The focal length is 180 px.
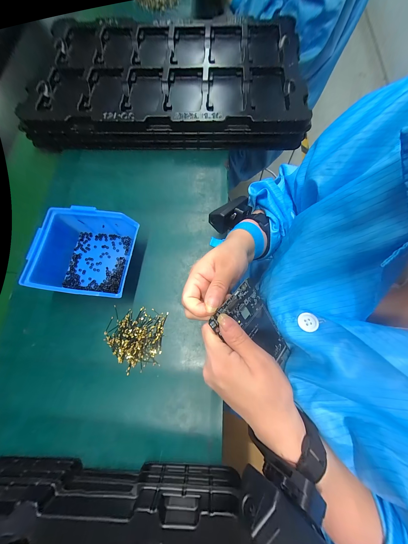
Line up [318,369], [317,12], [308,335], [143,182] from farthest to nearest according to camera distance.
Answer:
1. [317,12]
2. [143,182]
3. [308,335]
4. [318,369]

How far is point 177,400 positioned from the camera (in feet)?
0.846

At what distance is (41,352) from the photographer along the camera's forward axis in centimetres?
28.0

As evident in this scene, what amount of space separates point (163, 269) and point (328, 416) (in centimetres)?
27.1

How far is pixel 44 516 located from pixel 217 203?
456 mm

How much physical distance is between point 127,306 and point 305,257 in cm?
26.1

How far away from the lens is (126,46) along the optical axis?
41.6 centimetres

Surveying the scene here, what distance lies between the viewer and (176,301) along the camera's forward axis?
293mm

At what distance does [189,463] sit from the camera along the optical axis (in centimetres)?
23.5

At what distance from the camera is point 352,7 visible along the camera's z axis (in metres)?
0.443

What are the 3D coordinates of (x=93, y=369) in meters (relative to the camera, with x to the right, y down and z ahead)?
(-0.165, 0.146, 0.270)

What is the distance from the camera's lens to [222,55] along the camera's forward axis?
46.2 centimetres

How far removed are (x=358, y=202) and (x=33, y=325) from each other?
0.450m

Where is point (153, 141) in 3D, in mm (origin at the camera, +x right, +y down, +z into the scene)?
(-103, -265, 368)

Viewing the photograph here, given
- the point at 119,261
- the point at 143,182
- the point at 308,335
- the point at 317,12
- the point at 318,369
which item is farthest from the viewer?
the point at 317,12

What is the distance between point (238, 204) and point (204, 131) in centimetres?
18.4

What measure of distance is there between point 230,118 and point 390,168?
30.6 centimetres

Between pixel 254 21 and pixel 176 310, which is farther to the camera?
pixel 254 21

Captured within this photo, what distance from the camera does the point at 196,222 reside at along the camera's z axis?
0.334m

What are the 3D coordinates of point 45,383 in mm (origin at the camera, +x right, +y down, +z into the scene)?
(-234, 165, 267)

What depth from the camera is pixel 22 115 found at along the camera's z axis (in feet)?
1.155

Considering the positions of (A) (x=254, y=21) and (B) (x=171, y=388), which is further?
(A) (x=254, y=21)

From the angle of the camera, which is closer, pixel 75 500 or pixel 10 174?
pixel 75 500
